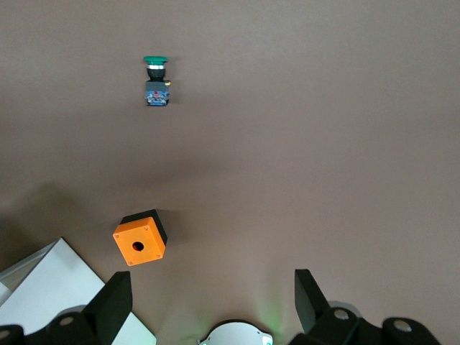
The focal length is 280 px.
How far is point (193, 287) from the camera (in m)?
0.653
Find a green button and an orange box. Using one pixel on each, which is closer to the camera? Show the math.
Green button: at (157, 81), depth ≈ 46.1 cm
Orange box: at (139, 237), depth ≈ 52.4 cm
Compare the depths: 46.1 < 52.4
Answer: green button
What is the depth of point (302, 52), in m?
0.473
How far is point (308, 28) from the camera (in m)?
0.460
